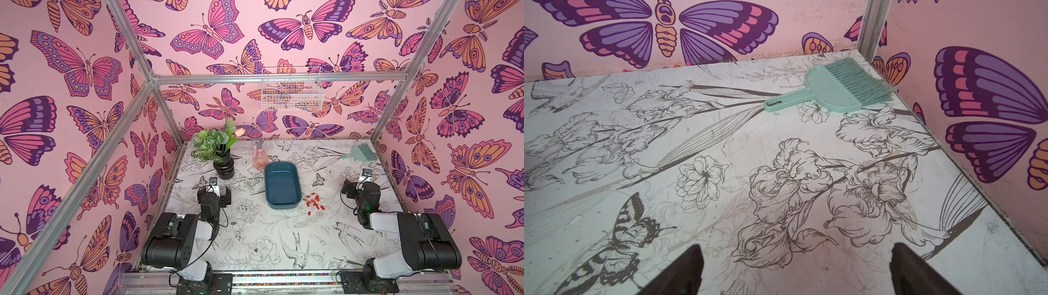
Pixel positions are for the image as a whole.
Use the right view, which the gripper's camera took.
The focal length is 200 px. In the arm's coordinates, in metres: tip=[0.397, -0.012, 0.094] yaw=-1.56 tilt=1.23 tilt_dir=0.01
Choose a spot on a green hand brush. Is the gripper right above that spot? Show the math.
Green hand brush: at (834, 90)
Going straight down, the gripper lands at: (795, 289)
Error right in the image ≈ 0.060 m
Error up in the image ≈ 0.251 m
Image right, in the arm's axes = (cos(yaw), sin(yaw)) = (cos(-1.56), sin(-1.56)) = (0.011, -1.000)
Image up, in the arm's axes = (-sin(yaw), cos(yaw)) = (1.000, 0.011)
Move = error right × image right + error up × image up = 0.060 × (0.011, -1.000) + 0.251 × (1.000, 0.011) = (0.252, -0.057) m
Goal = tip + move = (0.397, -0.012) + (0.252, -0.057) = (0.649, -0.069) m
Length of the move = √(0.252² + (-0.057)²) = 0.258 m
Lined up (within 0.02 m)? 0.258 ≥ 0.02, so no
